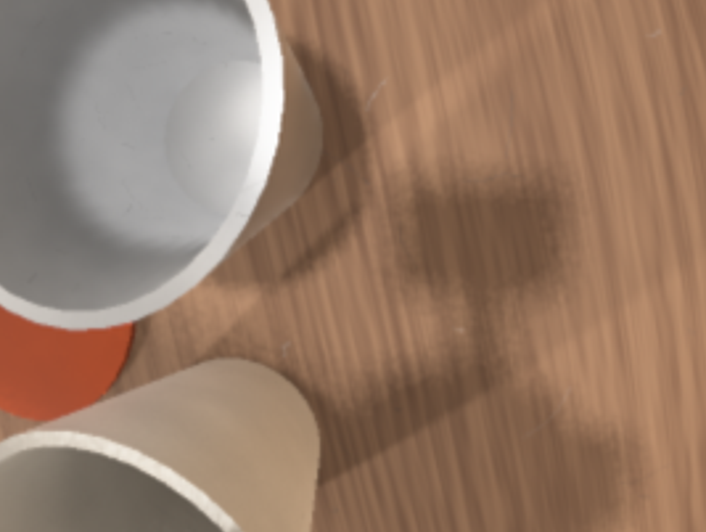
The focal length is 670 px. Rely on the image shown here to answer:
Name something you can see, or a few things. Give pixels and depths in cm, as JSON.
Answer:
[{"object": "cup", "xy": [128, 530], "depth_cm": 17.8}]

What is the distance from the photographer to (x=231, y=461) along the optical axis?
0.13 meters

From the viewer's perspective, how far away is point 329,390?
0.674 ft

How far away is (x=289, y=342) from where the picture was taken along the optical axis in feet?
0.67

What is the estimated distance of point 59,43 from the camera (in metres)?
0.14

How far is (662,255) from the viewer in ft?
0.61

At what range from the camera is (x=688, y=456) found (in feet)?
0.63
